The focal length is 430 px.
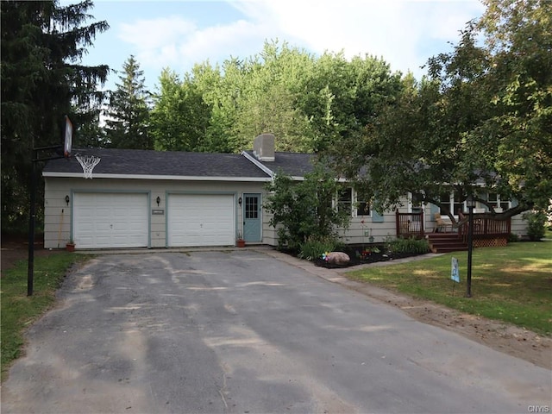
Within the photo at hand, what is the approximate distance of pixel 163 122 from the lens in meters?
36.0

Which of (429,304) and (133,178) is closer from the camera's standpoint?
(429,304)

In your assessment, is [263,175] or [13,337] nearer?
[13,337]

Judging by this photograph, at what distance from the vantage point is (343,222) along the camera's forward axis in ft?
46.0

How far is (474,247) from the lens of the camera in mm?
16953

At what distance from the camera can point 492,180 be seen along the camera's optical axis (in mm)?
8594

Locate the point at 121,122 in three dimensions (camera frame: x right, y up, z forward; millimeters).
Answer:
(-14663, 7965, 40500)

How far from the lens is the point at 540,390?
13.0 feet

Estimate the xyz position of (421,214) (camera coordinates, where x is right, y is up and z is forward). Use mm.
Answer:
(5969, -301, 17562)

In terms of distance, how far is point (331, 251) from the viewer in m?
13.1

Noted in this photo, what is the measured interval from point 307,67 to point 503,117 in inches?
1208

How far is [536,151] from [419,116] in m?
2.27

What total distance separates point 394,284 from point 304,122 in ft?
75.4

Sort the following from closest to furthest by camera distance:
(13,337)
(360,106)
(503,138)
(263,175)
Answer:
(13,337) → (503,138) → (263,175) → (360,106)

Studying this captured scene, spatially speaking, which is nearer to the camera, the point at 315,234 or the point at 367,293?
the point at 367,293

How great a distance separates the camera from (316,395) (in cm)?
379

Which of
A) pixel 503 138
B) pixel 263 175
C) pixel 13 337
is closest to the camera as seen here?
pixel 13 337

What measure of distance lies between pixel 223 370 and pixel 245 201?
12103 millimetres

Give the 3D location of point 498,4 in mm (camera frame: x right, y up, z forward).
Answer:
(4080, 3716, 7855)

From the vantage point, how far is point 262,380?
161 inches

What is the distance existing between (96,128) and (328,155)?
30.1 meters

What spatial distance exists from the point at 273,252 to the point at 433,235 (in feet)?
21.0

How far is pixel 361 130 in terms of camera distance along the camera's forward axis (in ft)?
33.0
